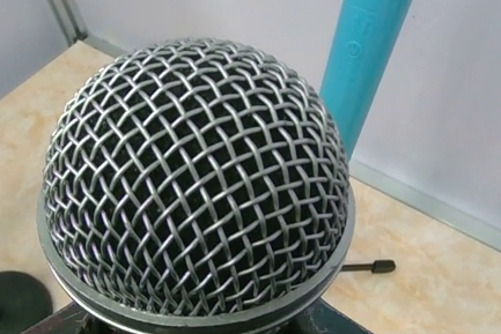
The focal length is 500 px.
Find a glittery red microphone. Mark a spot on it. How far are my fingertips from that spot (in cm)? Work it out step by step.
Where the fingertips would meet: pixel (204, 273), depth: about 14.9 cm
Glittery red microphone: pixel (198, 200), depth: about 7.3 cm
Ahead = object depth - fingertip depth = 7.3 - 14.9 = -7.6 cm
Right of the fingertips: about 0.1 cm
Down from the fingertips: about -2.1 cm
Straight-line distance = sqrt(ahead^2 + right^2 + down^2) = sqrt((-7.6)^2 + 0.1^2 + (-2.1)^2) = 7.9 cm
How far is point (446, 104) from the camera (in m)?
0.459
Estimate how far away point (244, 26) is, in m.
0.561
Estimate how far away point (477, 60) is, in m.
0.409
